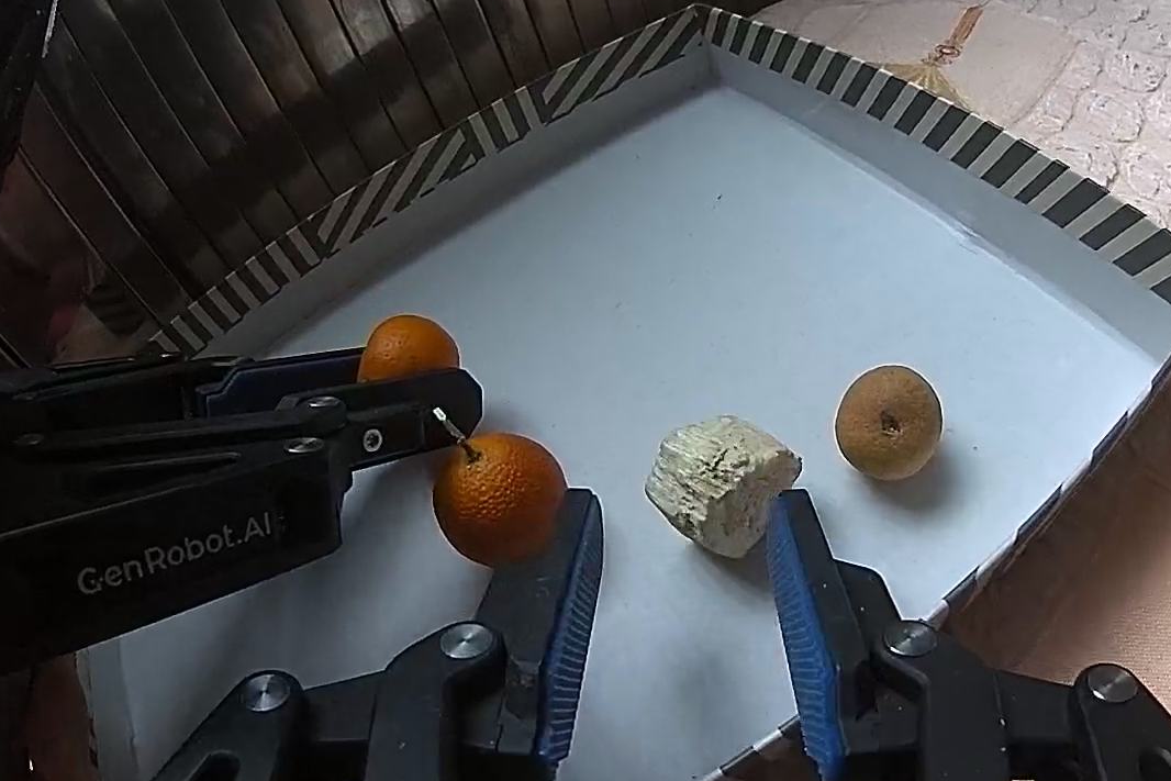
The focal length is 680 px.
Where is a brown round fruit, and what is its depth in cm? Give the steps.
Pixel: (890, 415)
Endpoints: (864, 473), (915, 371)
Apparent size = √((915 − 864)² + (473 − 371)²) = 114 px
Physical size ≈ 2.5 cm
Distance = focal length × physical size ÷ apparent size = 680 × 2.5 ÷ 114 = 14.9 cm
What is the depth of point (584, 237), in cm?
23.1
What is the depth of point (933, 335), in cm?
17.1
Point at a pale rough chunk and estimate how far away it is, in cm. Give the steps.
Pixel: (713, 480)
Endpoints: (683, 536), (751, 425)
Apparent size = √((751 − 683)² + (536 − 425)²) = 130 px
Physical size ≈ 2.6 cm
Distance = focal length × physical size ÷ apparent size = 680 × 2.6 ÷ 130 = 13.6 cm
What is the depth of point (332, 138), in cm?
28.4
